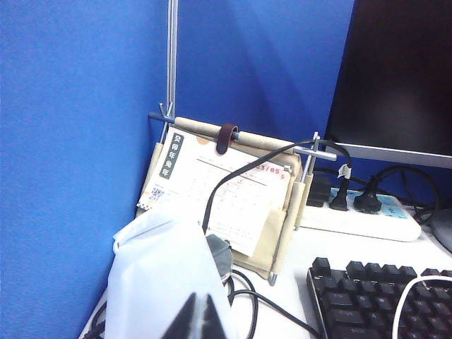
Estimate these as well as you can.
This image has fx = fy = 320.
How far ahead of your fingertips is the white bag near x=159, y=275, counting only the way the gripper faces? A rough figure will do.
13 cm

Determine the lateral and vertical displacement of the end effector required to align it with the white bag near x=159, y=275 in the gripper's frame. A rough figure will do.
left: 5 cm, down: 14 cm

